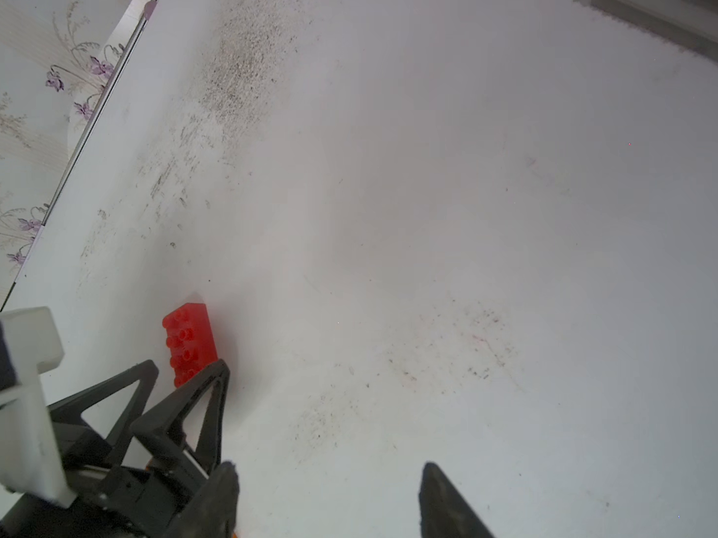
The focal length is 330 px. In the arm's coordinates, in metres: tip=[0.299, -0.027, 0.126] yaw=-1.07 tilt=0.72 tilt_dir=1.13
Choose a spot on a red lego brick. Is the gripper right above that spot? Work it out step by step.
Red lego brick: pixel (186, 324)
Going straight down, the gripper lands at: (414, 399)
Gap right in the picture ≈ -0.178 m
Gap up in the picture ≈ 0.043 m
Picture right, in the arm's axes = (cos(yaw), sin(yaw)) = (cos(-1.07), sin(-1.07)) = (0.480, -0.877)
Picture up, in the arm's axes = (-sin(yaw), cos(yaw)) = (0.877, 0.480)
Move = gap right · picture right + gap up · picture up = -0.178 · (0.480, -0.877) + 0.043 · (0.877, 0.480) = (-0.048, 0.177) m
Goal = tip + move = (0.299, -0.027) + (-0.048, 0.177) = (0.251, 0.150) m
Distance to move = √((-0.048)² + 0.177²) = 0.183 m
Lined up (within 0.02 m)? 0.183 ≥ 0.02, so no
